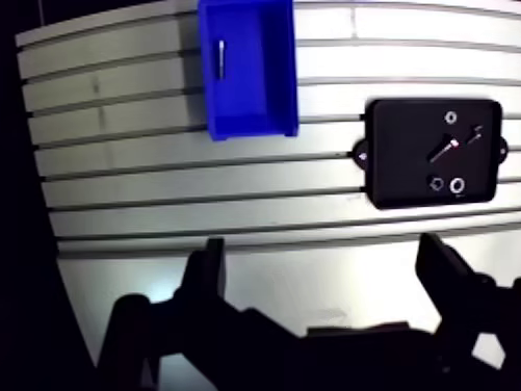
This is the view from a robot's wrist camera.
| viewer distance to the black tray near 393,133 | 509 mm |
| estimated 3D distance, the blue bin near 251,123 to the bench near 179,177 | 128 mm |
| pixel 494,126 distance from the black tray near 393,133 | 161 mm |
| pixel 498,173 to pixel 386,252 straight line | 216 mm |
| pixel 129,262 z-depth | 570 mm |
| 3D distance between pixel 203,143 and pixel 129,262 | 214 mm |
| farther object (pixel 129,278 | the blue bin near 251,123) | pixel 129,278 |
